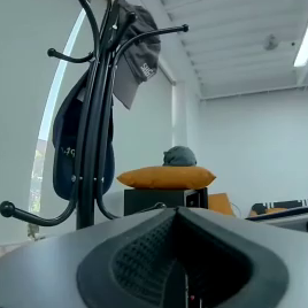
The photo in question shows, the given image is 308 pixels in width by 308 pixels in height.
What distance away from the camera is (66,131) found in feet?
1.163

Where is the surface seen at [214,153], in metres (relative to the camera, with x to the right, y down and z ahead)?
(1.099, 0.005, 3.047)

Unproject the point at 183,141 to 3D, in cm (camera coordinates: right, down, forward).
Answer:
(39.7, -16.2, 232.7)

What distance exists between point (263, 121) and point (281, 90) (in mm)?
777

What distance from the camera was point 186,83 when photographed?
8.382ft

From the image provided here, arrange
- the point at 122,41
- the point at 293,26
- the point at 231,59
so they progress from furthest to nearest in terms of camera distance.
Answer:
the point at 231,59 > the point at 293,26 > the point at 122,41

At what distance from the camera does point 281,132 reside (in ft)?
8.405

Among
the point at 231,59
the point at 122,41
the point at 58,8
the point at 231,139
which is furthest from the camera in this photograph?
the point at 231,139

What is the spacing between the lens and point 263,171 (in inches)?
102.86

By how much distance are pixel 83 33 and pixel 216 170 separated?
9.186ft

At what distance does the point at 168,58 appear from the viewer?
2.023 metres

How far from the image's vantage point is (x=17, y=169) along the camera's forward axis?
698 millimetres

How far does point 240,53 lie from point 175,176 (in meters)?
2.313

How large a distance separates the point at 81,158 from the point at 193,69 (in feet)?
9.356

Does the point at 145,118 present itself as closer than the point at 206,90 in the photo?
Yes

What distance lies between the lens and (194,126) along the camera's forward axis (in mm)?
2770

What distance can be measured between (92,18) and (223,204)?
109.27 inches

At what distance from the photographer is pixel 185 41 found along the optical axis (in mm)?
2032

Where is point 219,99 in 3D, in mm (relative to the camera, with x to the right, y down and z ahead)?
(1294, -1083, 3177)

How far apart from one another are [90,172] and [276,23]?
8.269 ft

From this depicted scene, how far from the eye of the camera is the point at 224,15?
4.904ft

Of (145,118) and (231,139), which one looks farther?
(231,139)

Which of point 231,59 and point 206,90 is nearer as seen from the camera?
point 231,59
